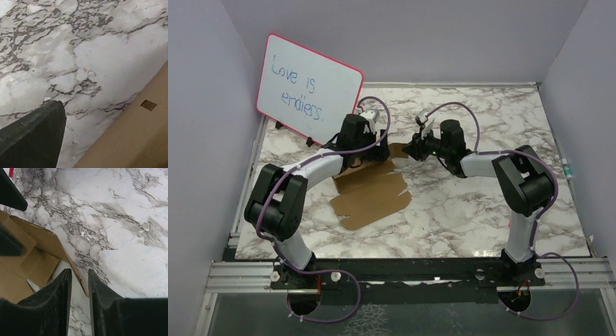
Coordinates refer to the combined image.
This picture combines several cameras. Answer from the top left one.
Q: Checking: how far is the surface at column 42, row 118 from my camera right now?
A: 12.9 centimetres.
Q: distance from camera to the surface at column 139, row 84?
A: 21.2 centimetres.
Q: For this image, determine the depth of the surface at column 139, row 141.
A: 13.2 centimetres.
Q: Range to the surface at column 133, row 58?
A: 21.1 centimetres.
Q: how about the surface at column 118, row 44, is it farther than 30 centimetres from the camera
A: No.
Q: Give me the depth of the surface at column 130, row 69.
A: 21.1 centimetres.
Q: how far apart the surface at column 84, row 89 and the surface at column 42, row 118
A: 8.4 centimetres.
